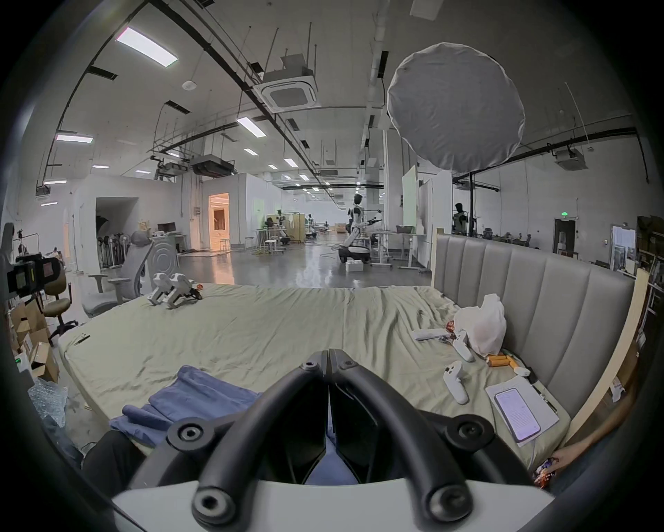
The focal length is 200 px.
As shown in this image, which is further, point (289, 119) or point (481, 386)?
point (289, 119)

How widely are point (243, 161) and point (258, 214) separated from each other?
2364mm

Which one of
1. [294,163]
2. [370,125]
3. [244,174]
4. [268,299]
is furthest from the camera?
[294,163]

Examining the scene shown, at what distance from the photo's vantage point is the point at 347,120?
230.16 inches

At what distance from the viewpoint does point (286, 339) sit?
2.174ft

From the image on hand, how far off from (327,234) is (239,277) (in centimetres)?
448.6

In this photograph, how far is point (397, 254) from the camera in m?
5.28

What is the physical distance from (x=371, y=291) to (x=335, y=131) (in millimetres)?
7604

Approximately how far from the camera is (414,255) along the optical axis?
4.57 meters

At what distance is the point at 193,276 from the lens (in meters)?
3.39

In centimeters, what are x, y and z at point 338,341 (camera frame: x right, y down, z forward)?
(2.0, 26.2, 65.7)

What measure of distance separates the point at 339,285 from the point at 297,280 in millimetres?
738

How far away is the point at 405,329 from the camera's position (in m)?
0.71

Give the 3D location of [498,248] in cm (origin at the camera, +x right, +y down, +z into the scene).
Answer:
(63.4, -7.0, 57.1)

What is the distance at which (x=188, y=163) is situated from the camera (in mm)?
5421

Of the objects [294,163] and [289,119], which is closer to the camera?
[289,119]

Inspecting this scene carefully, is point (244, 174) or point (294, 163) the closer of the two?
point (244, 174)

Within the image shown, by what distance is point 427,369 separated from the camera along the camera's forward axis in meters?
0.48

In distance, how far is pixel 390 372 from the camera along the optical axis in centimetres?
48.7

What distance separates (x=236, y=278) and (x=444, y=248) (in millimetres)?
3341

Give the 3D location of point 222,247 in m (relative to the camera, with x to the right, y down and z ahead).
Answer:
(-4.187, -0.714, 6.765)

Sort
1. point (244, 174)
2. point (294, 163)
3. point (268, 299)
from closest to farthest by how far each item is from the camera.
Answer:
point (268, 299) → point (244, 174) → point (294, 163)

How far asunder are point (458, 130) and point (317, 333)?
51.85 inches
